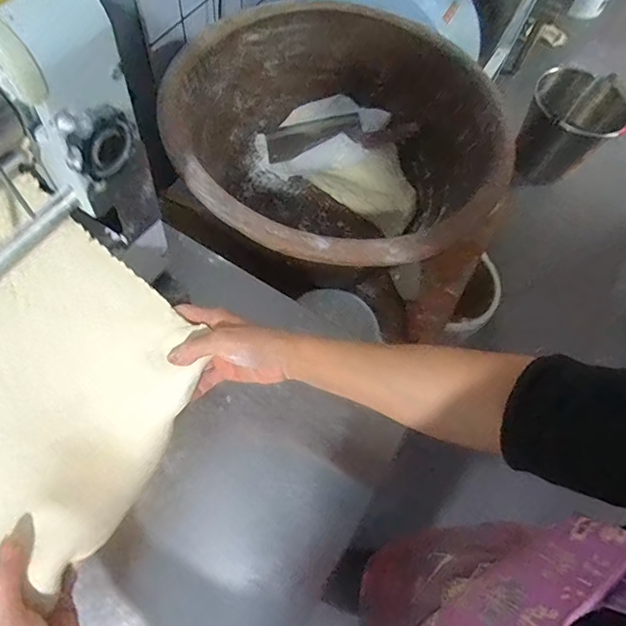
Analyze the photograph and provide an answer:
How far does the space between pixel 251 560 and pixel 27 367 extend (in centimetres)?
32.8

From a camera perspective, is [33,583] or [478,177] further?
[478,177]

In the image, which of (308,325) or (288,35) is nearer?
(308,325)

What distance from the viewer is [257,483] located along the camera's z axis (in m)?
0.602

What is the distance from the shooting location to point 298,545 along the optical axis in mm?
581

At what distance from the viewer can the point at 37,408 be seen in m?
0.464

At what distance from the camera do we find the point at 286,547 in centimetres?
57.8

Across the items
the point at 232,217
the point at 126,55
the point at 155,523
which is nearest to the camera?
the point at 155,523

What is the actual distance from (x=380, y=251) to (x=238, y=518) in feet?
1.320

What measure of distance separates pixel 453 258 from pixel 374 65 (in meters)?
0.463

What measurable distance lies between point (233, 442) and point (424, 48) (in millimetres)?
874

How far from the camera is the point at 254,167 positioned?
1121 millimetres

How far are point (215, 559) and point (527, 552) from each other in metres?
0.387

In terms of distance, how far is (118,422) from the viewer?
48.5cm

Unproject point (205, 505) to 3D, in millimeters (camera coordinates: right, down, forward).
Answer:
(-129, 230, 580)

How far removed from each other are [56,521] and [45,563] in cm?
3.4

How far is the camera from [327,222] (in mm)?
1102

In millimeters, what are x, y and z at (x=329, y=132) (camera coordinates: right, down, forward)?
(38, -425, 1137)

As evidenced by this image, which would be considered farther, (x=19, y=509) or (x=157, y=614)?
(x=157, y=614)

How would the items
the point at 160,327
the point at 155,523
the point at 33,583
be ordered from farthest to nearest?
1. the point at 155,523
2. the point at 160,327
3. the point at 33,583

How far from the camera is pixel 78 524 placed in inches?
16.96

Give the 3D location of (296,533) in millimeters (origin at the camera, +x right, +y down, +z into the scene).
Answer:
(-20, 265, 585)

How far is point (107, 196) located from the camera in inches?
19.52
